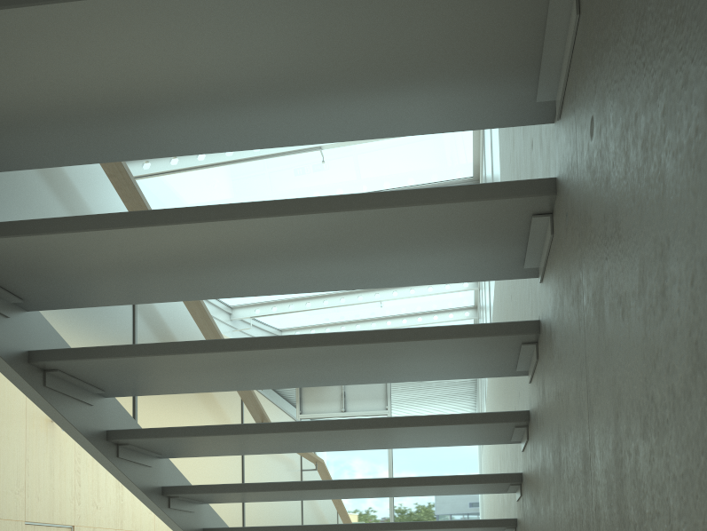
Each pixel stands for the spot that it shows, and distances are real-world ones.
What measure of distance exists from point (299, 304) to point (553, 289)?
11818 mm

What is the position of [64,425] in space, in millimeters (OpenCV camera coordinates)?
(-963, 517, 2515)

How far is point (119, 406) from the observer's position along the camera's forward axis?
9.40ft

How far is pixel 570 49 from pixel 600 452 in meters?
0.73

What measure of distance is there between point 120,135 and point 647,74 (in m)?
1.24

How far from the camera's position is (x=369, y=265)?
2.09 m

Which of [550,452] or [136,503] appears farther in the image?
[136,503]

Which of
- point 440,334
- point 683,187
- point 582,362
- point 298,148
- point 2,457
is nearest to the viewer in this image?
point 683,187

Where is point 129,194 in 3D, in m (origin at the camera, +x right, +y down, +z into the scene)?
(-0.81, -0.24, 3.02)

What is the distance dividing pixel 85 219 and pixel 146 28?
0.54 metres

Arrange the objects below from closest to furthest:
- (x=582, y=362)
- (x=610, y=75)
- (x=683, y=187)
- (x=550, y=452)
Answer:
(x=683, y=187)
(x=610, y=75)
(x=582, y=362)
(x=550, y=452)

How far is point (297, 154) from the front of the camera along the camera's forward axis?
9.11 metres

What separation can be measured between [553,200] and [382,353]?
29.4 inches

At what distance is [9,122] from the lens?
1.78 meters

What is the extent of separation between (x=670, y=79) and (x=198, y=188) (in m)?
9.09

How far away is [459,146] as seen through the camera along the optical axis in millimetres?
9260

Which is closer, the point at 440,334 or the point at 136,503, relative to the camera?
the point at 440,334

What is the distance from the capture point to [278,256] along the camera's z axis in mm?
2024

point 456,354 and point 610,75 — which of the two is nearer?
point 610,75

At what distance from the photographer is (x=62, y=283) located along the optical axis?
2.18 m

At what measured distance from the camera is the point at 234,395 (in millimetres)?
4333

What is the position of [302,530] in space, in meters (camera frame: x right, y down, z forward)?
(-0.26, 1.22, 3.42)

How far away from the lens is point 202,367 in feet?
7.87
